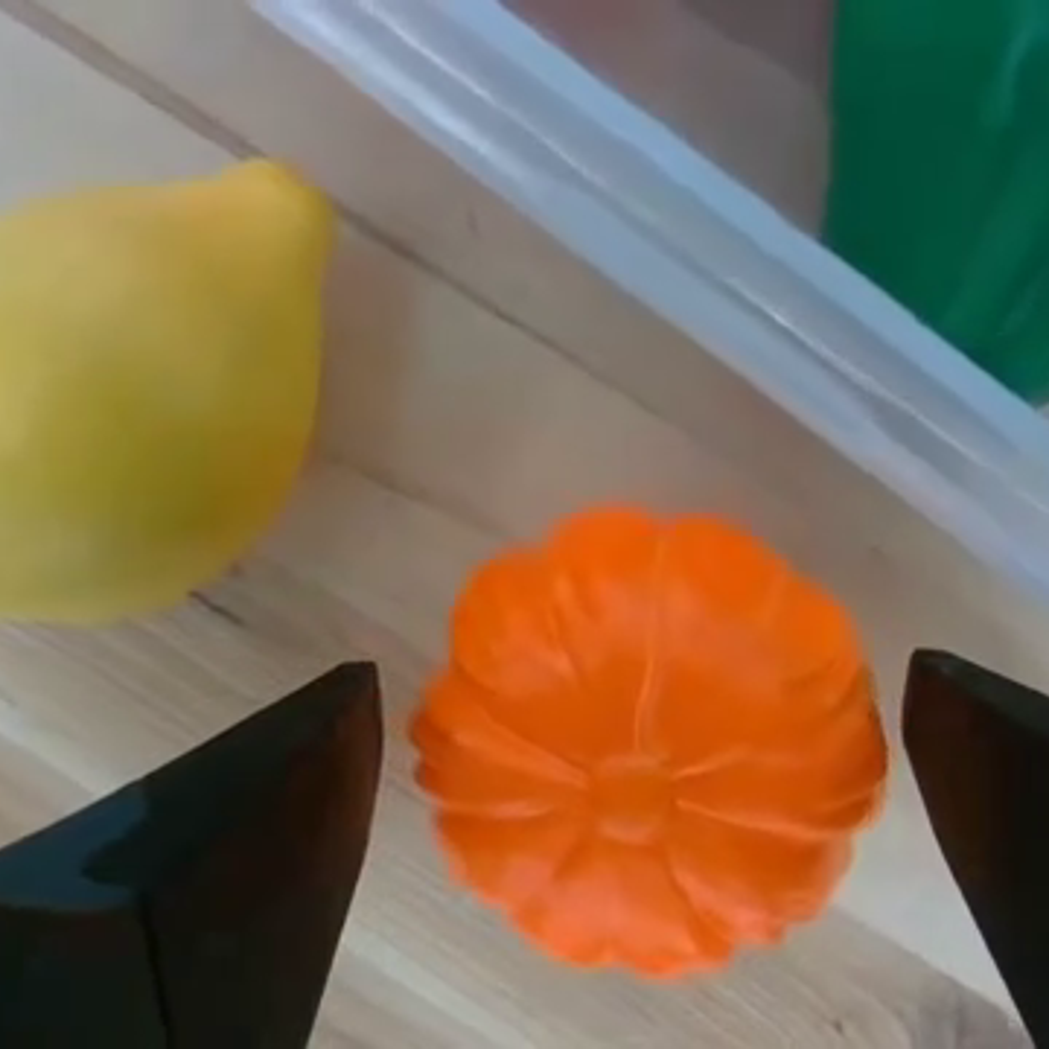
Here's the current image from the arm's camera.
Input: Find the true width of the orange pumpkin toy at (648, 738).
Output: About 4.7 centimeters
